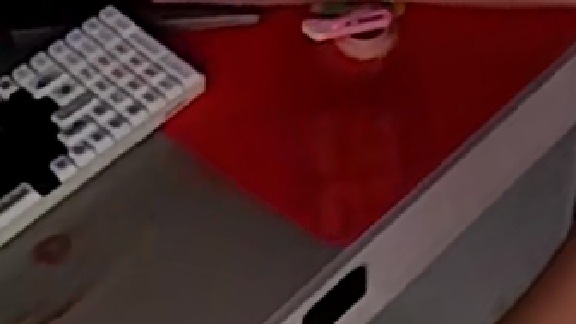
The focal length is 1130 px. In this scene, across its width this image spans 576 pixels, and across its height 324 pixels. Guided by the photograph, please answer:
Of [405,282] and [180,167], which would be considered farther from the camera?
[405,282]

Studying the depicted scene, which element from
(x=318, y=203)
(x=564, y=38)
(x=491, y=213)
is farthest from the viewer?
(x=491, y=213)

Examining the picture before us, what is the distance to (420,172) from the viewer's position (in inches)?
34.05

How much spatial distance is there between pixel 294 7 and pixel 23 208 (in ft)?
1.007

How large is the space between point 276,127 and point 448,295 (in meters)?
0.262

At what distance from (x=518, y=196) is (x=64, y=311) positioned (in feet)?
1.462

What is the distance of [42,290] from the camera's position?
2.716ft

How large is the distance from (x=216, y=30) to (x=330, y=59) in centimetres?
11.3

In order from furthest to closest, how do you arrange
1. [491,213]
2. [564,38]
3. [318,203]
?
1. [491,213]
2. [564,38]
3. [318,203]

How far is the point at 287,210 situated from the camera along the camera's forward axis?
837mm

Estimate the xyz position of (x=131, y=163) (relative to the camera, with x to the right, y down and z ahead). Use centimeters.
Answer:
(-12.4, 0.1, 88.5)

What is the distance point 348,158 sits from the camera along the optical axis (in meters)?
0.870

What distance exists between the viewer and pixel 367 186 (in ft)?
2.797

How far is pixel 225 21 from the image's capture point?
1004mm

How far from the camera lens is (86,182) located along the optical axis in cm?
86.8

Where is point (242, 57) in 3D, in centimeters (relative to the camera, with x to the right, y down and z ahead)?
(-3.9, -8.9, 96.6)

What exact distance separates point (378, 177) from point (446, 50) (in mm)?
149

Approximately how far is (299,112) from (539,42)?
0.674 feet

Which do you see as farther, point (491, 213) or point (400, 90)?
point (491, 213)

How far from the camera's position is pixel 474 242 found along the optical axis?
1.037 metres

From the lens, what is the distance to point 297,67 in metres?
0.946

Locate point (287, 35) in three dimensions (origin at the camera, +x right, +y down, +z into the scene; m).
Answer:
(-0.001, -0.109, 0.976)

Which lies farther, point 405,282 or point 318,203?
point 405,282
